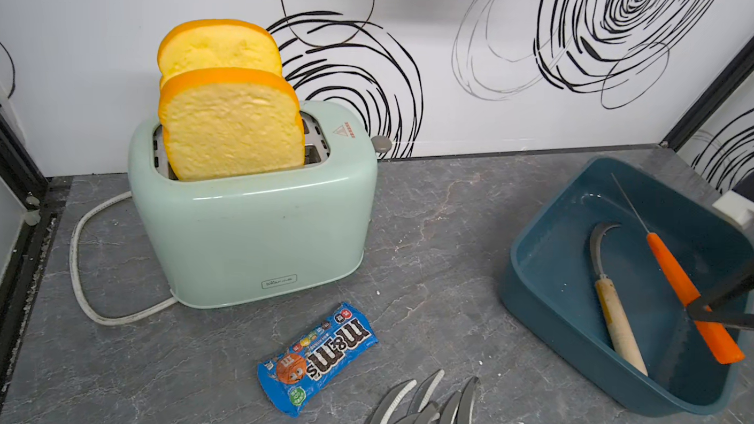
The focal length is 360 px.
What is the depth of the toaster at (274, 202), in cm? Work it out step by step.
Physical size ~ 20.6 cm
Edges: (140, 218), (374, 191)
Apparent size = sqrt((374 - 140)**2 + (218 - 191)**2) = 236 px
Distance from the camera = focal length * physical size / apparent size = 360 * 20.6 / 236 = 31.4 cm
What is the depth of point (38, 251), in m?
0.447
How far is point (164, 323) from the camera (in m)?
0.389
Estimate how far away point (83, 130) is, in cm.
48.5
